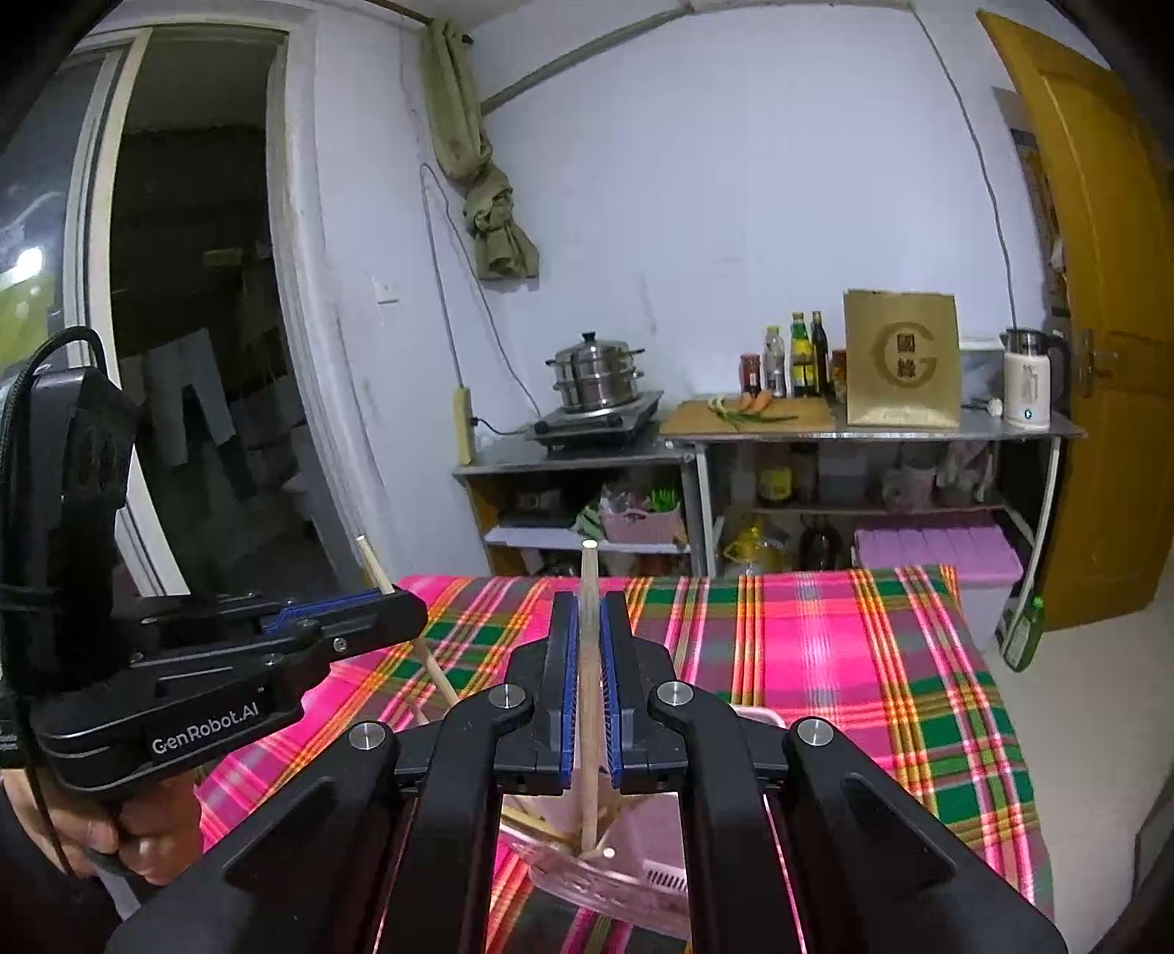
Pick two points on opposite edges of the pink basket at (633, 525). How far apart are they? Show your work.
Physical size ≈ 21.6 cm
Edges: (604, 530), (680, 523)
Size in the image = √((680 − 604)² + (530 − 523)²) = 76 px
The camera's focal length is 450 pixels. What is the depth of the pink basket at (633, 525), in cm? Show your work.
Depth = focal length × physical size / size in the image = 450 × 21.6 / 76 = 127.9 cm
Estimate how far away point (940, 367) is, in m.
0.750
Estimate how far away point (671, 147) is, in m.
1.149
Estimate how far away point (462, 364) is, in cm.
137.9
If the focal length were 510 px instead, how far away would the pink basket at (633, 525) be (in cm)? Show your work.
Depth = focal length × physical size / size in the image = 510 × 21.6 / 76 = 144.9 cm
